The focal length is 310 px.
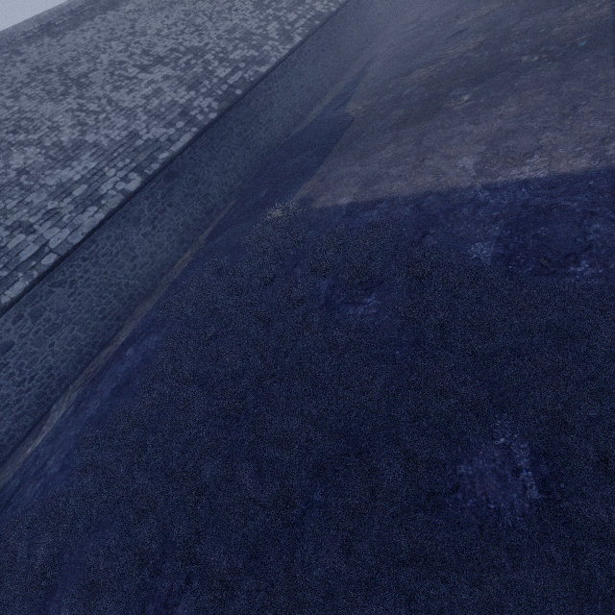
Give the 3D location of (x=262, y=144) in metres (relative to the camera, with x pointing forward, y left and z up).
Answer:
(15.30, 2.22, 8.10)

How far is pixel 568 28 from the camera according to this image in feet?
31.4

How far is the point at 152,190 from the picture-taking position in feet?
38.1

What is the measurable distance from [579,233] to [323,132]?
40.0 ft

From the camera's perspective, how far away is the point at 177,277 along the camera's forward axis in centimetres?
1166

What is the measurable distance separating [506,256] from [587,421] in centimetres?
305

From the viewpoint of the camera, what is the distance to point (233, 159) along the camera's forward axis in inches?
555

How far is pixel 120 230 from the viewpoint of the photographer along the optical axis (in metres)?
10.9

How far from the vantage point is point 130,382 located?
8.56 metres

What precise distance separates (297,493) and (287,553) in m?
0.64

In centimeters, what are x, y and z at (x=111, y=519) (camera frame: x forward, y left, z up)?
(543, 345, -374)

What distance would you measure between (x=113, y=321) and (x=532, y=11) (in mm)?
19569

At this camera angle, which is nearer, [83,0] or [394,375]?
[394,375]

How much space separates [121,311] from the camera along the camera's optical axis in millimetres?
11234

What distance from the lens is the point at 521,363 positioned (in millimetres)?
3977

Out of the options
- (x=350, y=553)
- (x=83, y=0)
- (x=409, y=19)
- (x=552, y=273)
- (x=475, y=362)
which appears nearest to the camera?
(x=350, y=553)

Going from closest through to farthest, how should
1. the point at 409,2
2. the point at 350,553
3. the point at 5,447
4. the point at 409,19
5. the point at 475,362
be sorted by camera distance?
the point at 350,553, the point at 475,362, the point at 5,447, the point at 409,19, the point at 409,2

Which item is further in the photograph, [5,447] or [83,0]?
[83,0]

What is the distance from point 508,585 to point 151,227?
13089mm

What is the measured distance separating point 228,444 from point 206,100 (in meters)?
14.1

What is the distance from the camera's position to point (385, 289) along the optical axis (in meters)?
5.78

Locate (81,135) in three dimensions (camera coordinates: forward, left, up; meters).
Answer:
(11.40, 8.39, 6.36)

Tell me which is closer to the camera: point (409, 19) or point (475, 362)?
point (475, 362)
